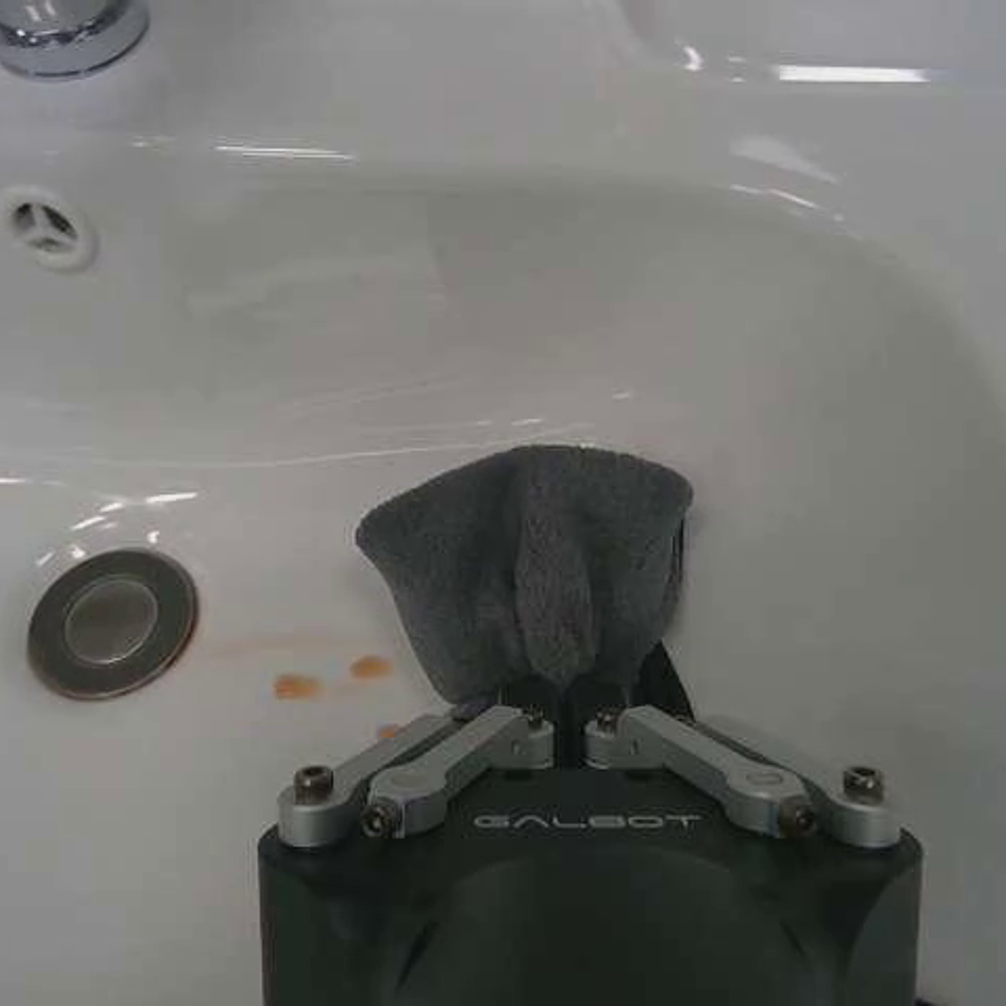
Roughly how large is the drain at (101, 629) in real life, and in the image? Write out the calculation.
Actual size ≈ 6.2 cm
Opposite edges: (32, 664), (192, 584)
Size in the image = √((192 − 32)² + (664 − 584)²) = 179 px
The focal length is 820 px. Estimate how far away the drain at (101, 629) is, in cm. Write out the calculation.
Distance from the camera = focal length × actual size / size in the image = 820 × 6.2 / 179 = 28.4 cm
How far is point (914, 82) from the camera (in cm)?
23.9
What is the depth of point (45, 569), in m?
0.307
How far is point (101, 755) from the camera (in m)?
0.274
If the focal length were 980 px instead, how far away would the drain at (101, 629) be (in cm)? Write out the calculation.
Distance from the camera = focal length × actual size / size in the image = 980 × 6.2 / 179 = 33.9 cm
